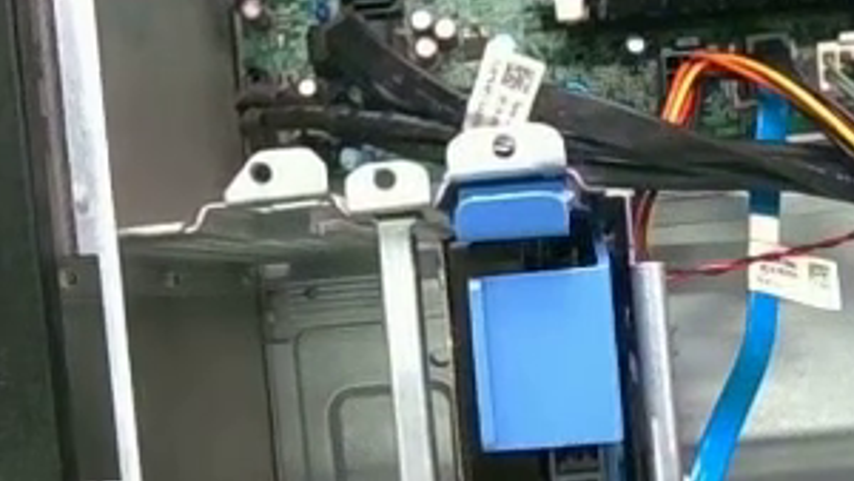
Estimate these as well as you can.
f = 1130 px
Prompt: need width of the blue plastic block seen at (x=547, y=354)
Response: Around 2.1 cm.

